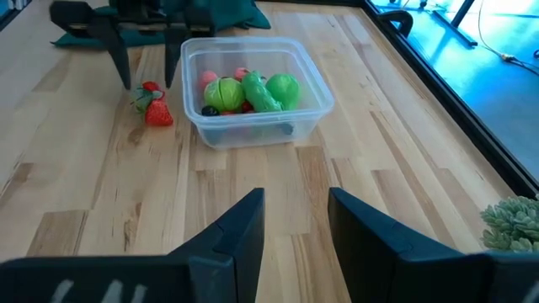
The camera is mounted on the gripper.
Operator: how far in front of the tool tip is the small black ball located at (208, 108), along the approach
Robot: Estimated 25.0 centimetres.
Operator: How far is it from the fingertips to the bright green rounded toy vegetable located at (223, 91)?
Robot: Around 26.5 centimetres, I'd say.
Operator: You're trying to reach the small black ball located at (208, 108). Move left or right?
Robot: Easy: left.
